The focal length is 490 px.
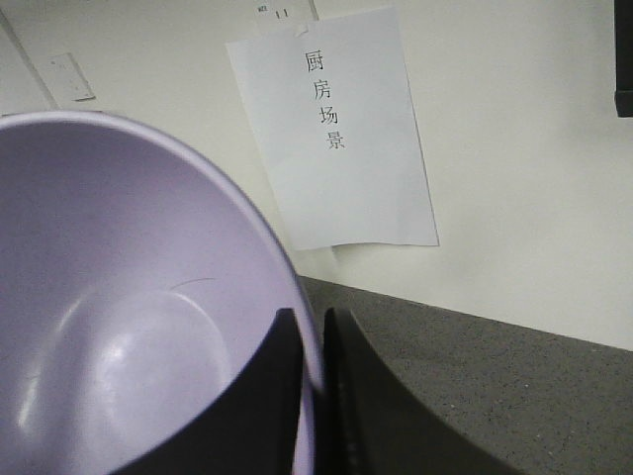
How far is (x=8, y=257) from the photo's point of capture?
15.0cm

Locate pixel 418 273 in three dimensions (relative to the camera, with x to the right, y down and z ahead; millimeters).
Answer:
(138, 72, 686)

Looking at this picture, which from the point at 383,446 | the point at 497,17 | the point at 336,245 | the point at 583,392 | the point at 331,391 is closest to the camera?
the point at 383,446

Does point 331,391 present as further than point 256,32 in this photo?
No

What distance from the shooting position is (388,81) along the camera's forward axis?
526mm

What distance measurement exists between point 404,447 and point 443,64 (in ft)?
1.56

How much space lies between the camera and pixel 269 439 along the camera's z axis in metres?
0.07

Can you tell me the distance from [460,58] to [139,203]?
407 mm

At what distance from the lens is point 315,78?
0.57m

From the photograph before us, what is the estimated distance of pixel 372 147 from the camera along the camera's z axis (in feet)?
1.93

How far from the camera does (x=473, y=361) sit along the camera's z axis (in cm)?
60.0

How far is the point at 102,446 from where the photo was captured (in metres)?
0.16

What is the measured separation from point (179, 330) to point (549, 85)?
0.41 metres

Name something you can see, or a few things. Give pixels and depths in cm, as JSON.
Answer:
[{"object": "sheet", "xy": [336, 138], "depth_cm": 59.9}, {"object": "lavender bowl", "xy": [120, 327], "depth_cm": 16.7}]

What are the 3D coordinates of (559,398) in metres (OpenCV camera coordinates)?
(0.253, 0.187, 0.526)

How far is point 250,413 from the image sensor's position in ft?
0.24

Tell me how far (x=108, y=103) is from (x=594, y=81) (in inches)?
30.94

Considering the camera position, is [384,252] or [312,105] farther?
[384,252]
